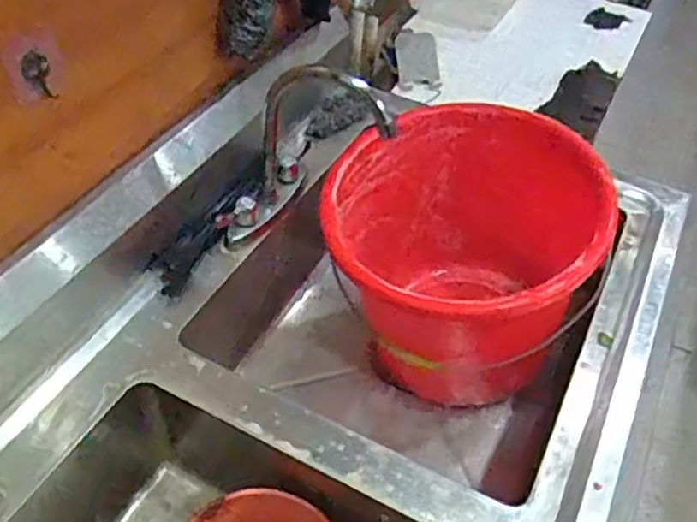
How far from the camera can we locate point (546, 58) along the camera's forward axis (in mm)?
1230

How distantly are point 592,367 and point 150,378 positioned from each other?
48.7 centimetres

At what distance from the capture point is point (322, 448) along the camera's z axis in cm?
66.1

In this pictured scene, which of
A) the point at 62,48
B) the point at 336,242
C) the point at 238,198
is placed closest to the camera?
the point at 62,48

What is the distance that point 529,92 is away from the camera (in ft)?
4.150

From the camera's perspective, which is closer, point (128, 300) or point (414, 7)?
point (128, 300)

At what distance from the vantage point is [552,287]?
703 mm

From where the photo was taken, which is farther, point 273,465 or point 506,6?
point 506,6

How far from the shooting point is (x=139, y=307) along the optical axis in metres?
0.757

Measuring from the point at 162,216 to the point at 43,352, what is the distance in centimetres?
19.6

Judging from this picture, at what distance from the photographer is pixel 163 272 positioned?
0.787 m

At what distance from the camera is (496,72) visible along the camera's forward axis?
127.0cm

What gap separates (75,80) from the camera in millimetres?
634

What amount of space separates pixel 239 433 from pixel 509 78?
88.3 centimetres

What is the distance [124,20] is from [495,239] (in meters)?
0.571

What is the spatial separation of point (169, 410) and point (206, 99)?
373mm

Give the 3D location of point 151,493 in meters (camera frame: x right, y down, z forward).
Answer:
(-0.227, 0.267, 0.784)

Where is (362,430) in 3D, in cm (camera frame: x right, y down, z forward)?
(1.7, 20.8, 84.0)

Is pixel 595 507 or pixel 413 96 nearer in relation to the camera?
pixel 595 507

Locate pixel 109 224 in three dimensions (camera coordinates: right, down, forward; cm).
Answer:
(-25.5, -3.9, 72.6)

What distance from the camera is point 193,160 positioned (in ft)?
2.637

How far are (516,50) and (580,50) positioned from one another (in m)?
0.112

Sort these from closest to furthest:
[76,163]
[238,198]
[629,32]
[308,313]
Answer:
[76,163], [238,198], [308,313], [629,32]
